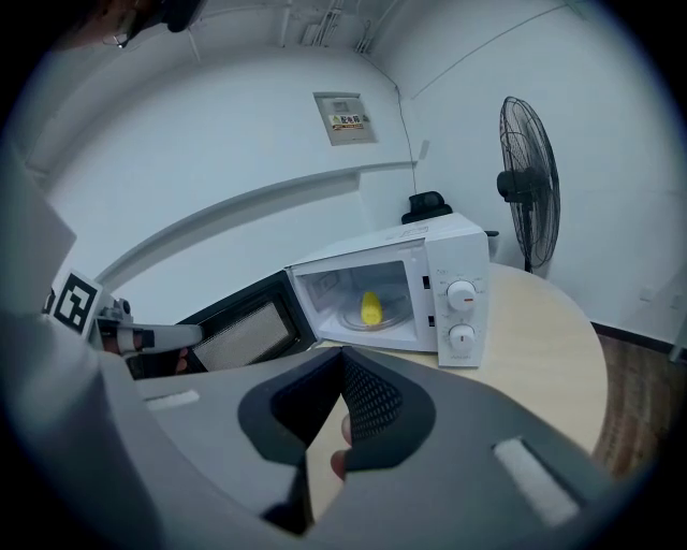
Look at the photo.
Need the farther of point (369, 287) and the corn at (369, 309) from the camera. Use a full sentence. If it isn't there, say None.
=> Depth comparison of point (369, 287) and the corn at (369, 309): the farther is point (369, 287).
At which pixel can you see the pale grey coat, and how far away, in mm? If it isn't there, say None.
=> None
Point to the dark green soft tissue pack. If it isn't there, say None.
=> None
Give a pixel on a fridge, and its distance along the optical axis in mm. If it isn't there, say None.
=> None
